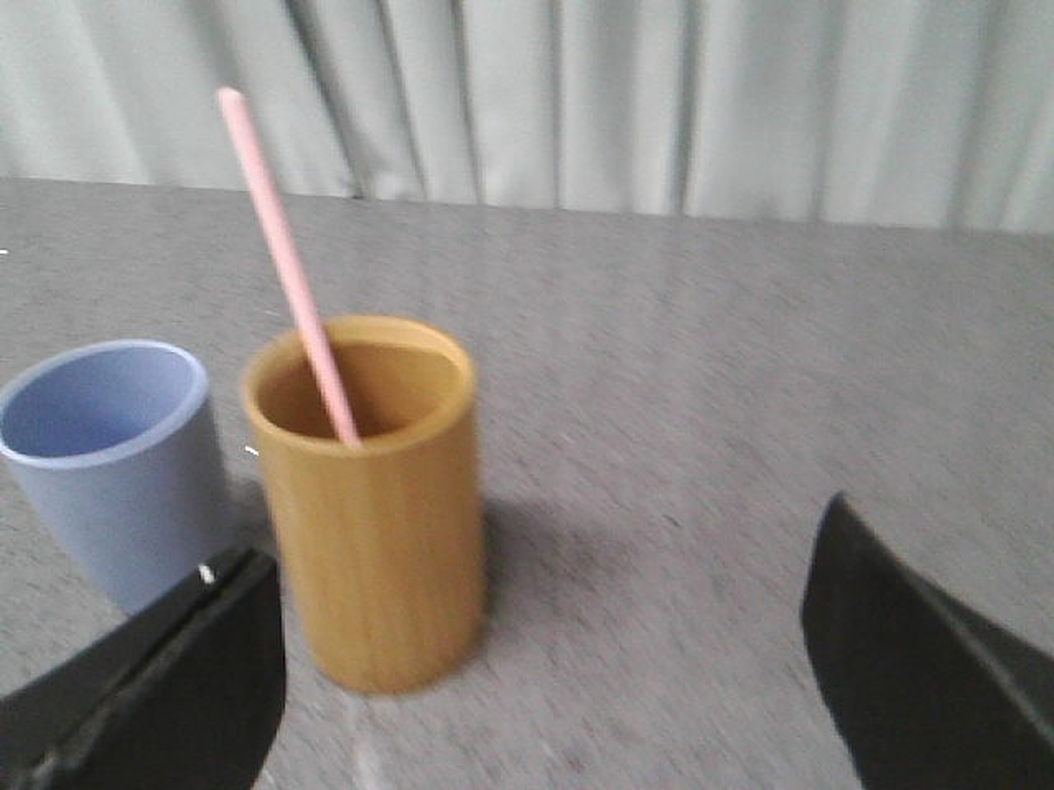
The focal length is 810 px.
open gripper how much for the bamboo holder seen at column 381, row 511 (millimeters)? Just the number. 76
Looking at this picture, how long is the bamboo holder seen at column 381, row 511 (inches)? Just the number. 6.0
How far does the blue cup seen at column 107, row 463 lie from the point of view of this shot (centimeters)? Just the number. 29.4
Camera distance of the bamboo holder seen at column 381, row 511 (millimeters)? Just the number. 274
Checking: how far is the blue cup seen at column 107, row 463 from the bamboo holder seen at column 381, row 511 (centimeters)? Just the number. 10.4
